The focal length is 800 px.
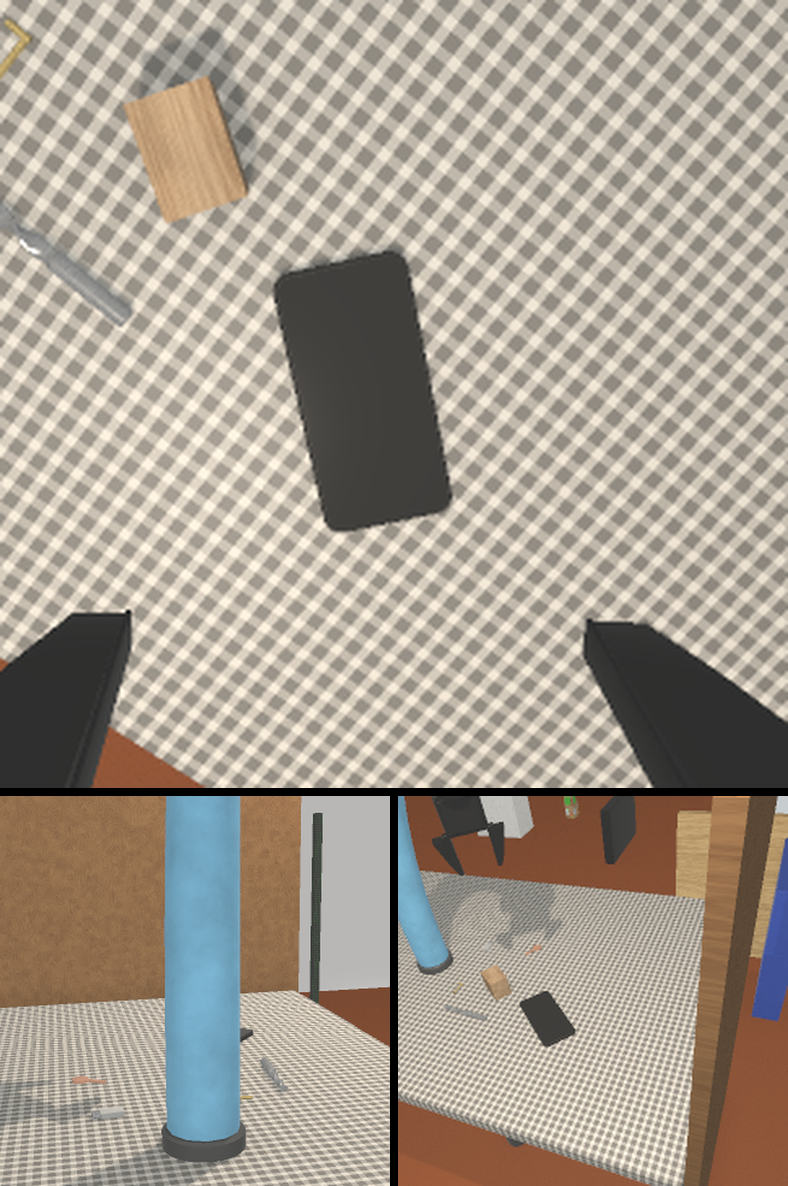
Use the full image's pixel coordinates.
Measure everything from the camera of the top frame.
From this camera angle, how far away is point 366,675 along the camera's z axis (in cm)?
50.1

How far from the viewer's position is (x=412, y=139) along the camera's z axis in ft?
1.342

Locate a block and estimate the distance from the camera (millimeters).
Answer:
[188,150], 346 millimeters

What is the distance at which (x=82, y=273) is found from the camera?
39.4 centimetres

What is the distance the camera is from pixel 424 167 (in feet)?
1.360

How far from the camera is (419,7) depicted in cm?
38.9

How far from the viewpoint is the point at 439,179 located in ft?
1.370

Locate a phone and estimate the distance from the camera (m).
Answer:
(363,392), 0.438 m

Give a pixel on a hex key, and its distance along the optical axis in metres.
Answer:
(10,59), 0.360 metres

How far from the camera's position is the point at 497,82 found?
1.337 feet
